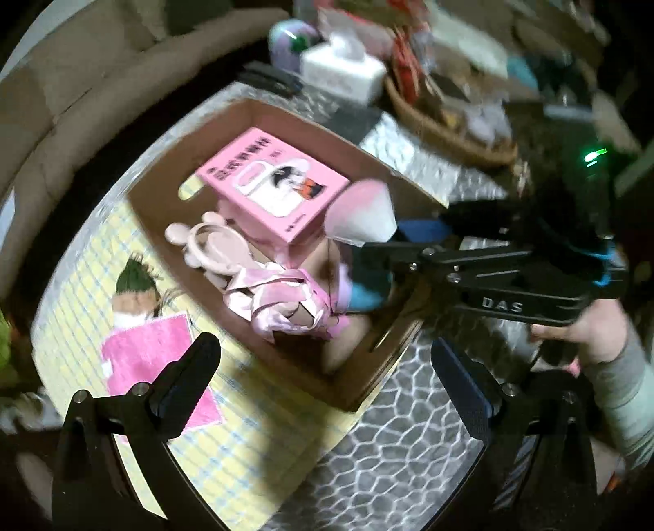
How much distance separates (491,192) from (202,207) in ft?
1.728

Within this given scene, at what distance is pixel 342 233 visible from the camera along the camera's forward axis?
17.2 centimetres

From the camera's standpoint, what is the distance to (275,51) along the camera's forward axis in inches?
18.11

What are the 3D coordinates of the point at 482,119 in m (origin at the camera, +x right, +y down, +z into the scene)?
(0.326, -0.300, 0.386)

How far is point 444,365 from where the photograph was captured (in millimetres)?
95

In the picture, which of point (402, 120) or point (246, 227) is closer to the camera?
point (246, 227)

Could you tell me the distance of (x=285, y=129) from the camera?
270mm

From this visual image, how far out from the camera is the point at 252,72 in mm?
480

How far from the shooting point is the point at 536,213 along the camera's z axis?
99 millimetres

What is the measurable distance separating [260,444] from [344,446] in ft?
0.357

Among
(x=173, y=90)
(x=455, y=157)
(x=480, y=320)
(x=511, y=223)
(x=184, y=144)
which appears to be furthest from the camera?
(x=173, y=90)

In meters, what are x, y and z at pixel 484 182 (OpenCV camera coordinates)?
(0.329, -0.168, 0.428)

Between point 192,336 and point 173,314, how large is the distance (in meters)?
0.044

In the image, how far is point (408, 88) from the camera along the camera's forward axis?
0.415 meters

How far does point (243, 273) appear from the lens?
28.6cm

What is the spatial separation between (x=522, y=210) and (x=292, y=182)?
0.225m

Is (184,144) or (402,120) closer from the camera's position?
(184,144)

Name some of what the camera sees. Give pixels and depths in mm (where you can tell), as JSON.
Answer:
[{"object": "cardboard box", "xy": [347, 389]}, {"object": "pink-and-white makeup brush", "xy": [364, 213], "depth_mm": 162}, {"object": "pink mouse-eared mirror", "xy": [204, 241]}, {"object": "pink carton", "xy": [274, 184], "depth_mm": 265}, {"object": "small plush doll", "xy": [135, 290], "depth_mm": 274}, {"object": "pink cloth", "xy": [155, 360], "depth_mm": 262}]
